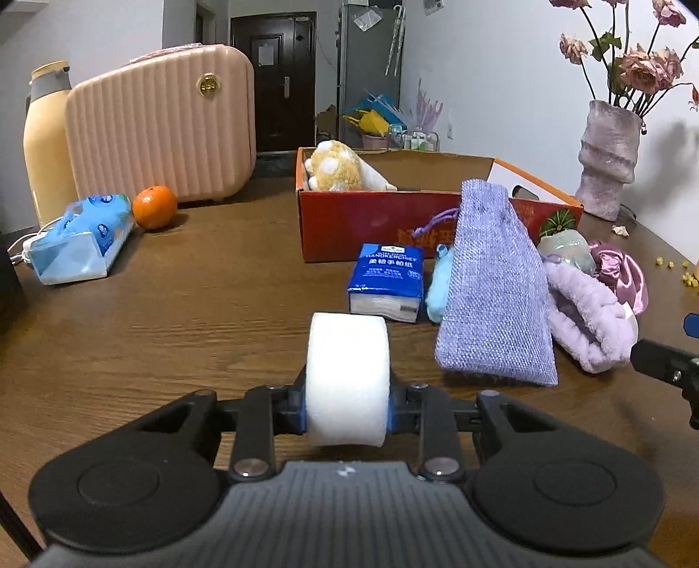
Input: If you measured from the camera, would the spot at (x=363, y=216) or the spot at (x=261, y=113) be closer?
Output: The spot at (x=363, y=216), by the look of it.
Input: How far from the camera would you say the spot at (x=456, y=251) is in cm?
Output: About 20.1 centimetres from the camera.
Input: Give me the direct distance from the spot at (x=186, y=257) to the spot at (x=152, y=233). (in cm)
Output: It comes to 10.4 centimetres.
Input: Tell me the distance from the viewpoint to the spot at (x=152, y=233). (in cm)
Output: Its depth is about 36.4 centimetres.
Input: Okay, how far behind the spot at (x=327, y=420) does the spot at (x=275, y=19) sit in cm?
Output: Roughly 311.3 centimetres.
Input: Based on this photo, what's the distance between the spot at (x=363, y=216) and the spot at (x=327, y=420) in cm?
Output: About 20.7 centimetres.
